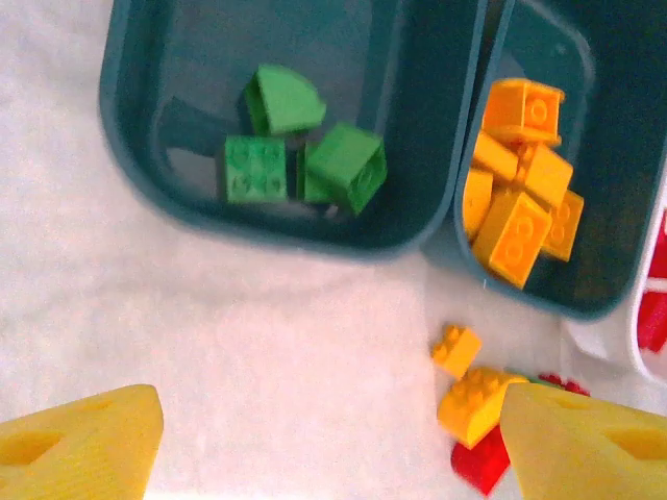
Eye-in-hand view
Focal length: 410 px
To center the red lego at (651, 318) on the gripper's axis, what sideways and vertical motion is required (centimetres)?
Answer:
right: 27.0 / down: 12.6
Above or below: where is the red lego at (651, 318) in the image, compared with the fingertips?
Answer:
above
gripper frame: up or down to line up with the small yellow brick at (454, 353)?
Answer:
down
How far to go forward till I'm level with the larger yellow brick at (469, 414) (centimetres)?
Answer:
12.8
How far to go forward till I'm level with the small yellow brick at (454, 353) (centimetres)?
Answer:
15.3
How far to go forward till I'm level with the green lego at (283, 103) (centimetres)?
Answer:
15.1
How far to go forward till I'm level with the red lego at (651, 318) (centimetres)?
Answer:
21.0
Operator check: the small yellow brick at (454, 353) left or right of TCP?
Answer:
right
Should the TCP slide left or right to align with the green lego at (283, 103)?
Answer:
left
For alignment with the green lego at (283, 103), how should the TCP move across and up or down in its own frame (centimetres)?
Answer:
left: 2.2 / up: 4.9
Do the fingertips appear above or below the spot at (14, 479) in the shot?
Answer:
above
